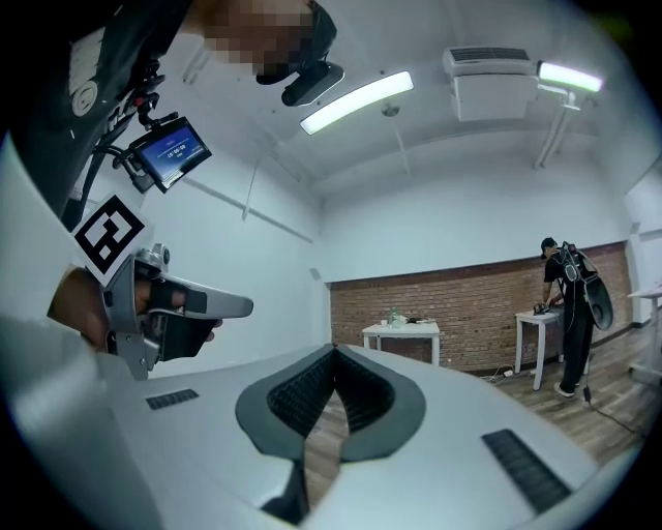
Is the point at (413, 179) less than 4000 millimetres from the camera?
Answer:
yep
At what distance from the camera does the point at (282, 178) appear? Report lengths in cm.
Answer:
227 centimetres
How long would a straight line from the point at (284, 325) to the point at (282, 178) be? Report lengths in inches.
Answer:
89 inches
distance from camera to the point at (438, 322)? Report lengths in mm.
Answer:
1777 millimetres
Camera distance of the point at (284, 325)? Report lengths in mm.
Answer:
2018 millimetres
